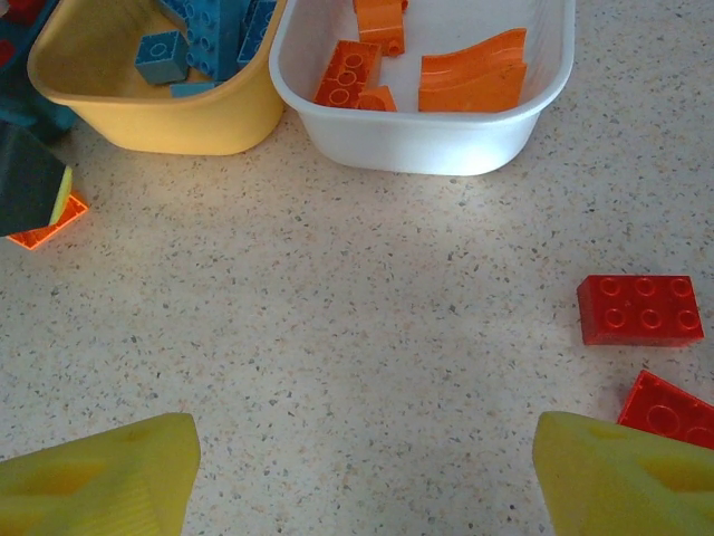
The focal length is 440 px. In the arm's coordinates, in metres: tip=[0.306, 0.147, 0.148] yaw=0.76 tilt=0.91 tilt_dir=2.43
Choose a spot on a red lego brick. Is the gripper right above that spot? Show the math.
Red lego brick: pixel (626, 309)
Going straight down, the gripper lands at: (400, 460)
Error right in the image: about 0.112 m
Error up in the image: about 0.064 m
Image right, in the arm's axes = (cos(yaw), sin(yaw)) = (cos(0.76), sin(0.76)) = (0.725, 0.689)
Image up, in the arm's axes = (-sin(yaw), cos(yaw)) = (-0.689, 0.725)
Move = error right * image right + error up * image up = 0.112 * (0.725, 0.689) + 0.064 * (-0.689, 0.725) = (0.037, 0.124) m
New position = tip + move = (0.306, 0.147) + (0.037, 0.124) = (0.343, 0.271) m
Distance to move = sqrt(0.037^2 + 0.124^2) = 0.129 m
Lined up (within 0.02 m)? 0.129 >= 0.02, so no
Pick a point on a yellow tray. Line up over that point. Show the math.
Yellow tray: pixel (80, 64)
Going straight down, the gripper lands at: (400, 460)
Error right in the image: about -0.212 m
Error up in the image: about 0.257 m
Image right, in the arm's axes = (cos(yaw), sin(yaw)) = (cos(0.76), sin(0.76)) = (0.725, 0.689)
Image up, in the arm's axes = (-sin(yaw), cos(yaw)) = (-0.689, 0.725)
Move = error right * image right + error up * image up = -0.212 * (0.725, 0.689) + 0.257 * (-0.689, 0.725) = (-0.331, 0.040) m
New position = tip + move = (0.306, 0.147) + (-0.331, 0.040) = (-0.025, 0.187) m
Distance to move = sqrt((-0.331)^2 + 0.040^2) = 0.333 m
Lined up to begin with (within 0.02 m)? 0.333 >= 0.02, so no
